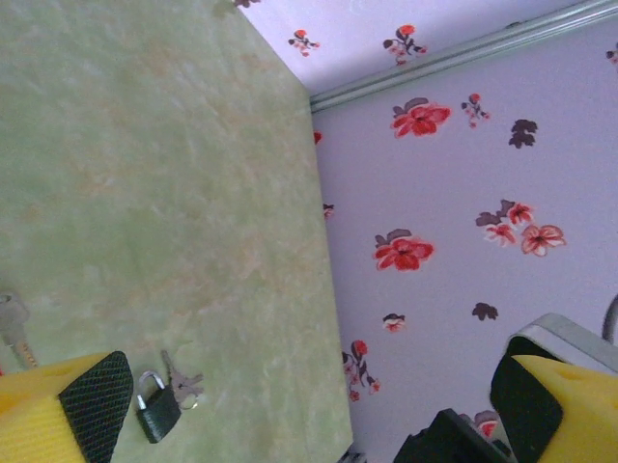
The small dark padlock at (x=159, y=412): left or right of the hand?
left
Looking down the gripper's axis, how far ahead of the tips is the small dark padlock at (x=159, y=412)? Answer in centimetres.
about 11.5 centimetres
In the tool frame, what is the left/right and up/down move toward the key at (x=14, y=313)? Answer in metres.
left by 0.177 metres / down by 0.078 metres
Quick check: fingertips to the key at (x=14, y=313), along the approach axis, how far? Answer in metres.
about 0.098 metres
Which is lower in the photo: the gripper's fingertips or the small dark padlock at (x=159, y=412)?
the small dark padlock at (x=159, y=412)
